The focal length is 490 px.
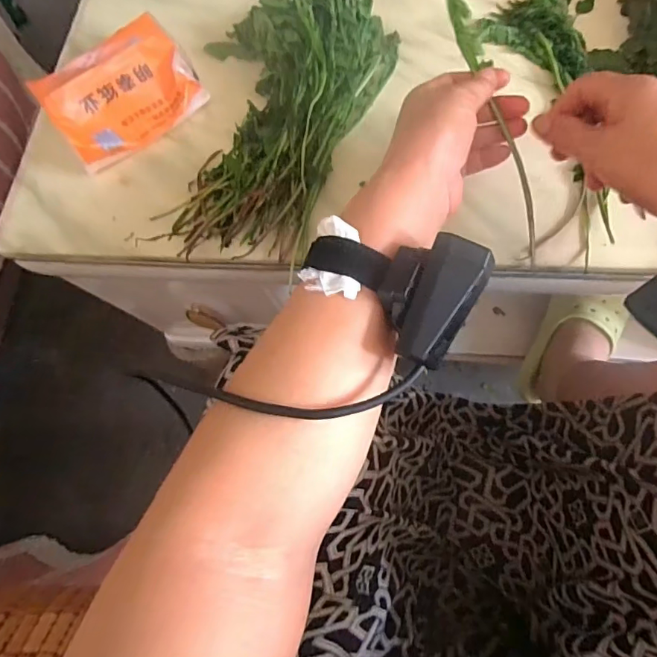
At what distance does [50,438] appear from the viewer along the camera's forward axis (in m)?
1.019

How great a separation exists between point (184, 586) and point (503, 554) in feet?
1.211

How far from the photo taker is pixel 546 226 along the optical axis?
1.253 feet

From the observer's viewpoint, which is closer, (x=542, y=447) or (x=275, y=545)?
(x=275, y=545)

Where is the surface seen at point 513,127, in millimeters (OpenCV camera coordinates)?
(139, -151, 335)

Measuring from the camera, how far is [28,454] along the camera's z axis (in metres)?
1.003

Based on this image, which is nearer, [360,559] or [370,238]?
[370,238]

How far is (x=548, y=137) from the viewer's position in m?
0.313

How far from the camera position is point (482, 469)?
0.516m

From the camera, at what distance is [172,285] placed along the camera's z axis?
591 mm

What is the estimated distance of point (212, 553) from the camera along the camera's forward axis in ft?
0.773

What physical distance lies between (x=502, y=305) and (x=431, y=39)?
0.418 m

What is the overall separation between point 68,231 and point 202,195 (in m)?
0.134

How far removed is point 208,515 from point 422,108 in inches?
9.86

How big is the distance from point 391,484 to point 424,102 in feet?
0.916

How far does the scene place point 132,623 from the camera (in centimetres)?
21.5

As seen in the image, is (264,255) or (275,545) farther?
(264,255)

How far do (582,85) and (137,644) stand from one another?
37.6 centimetres

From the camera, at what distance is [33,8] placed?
1.355 metres

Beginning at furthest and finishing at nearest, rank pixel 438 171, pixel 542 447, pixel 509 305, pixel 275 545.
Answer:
1. pixel 509 305
2. pixel 542 447
3. pixel 438 171
4. pixel 275 545

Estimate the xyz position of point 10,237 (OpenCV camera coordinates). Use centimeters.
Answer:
(-28.6, -8.8, 47.8)

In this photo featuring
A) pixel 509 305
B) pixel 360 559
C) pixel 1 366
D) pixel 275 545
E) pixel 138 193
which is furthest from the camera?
pixel 1 366

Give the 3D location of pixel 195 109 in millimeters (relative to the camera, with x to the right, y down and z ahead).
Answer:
(-127, -216, 472)
